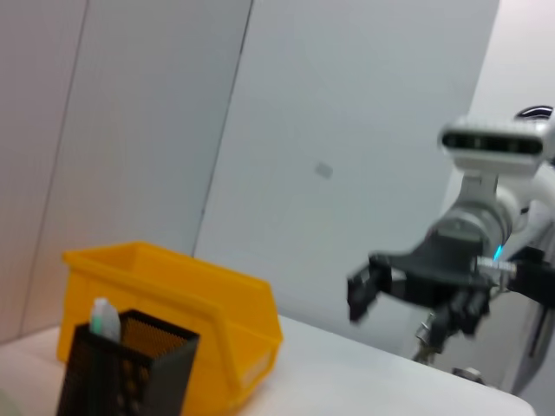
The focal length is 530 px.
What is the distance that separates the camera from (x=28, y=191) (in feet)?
1.799

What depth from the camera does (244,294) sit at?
62.0 cm

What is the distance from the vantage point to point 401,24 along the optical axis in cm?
86.7

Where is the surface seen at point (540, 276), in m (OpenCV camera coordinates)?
(0.958, 0.235, 1.899)

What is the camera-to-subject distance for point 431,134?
0.866 metres

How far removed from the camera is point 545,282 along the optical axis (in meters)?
1.898

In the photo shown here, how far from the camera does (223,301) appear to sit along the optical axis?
628 millimetres

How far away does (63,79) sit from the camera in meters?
0.555

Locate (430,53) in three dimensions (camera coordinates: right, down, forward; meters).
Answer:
(0.256, -0.253, 0.858)

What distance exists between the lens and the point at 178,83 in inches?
30.46

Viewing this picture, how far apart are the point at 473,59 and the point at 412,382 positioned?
1.662 ft

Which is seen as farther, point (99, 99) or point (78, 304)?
point (99, 99)

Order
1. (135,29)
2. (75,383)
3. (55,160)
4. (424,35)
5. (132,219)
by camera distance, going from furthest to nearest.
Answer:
1. (424,35)
2. (132,219)
3. (135,29)
4. (55,160)
5. (75,383)

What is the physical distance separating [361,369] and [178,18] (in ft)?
1.816

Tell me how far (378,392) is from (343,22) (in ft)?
1.929

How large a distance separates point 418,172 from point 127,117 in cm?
47.4

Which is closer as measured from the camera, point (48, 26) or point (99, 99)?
point (48, 26)

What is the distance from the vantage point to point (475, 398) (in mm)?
754

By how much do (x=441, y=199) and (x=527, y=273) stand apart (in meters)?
1.278

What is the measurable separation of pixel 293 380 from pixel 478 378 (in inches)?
75.90

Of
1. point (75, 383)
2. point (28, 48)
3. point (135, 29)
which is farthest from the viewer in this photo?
point (135, 29)

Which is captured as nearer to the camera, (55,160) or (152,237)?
(55,160)

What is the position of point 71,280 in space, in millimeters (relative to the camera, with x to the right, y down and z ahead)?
(-205, 72, 545)
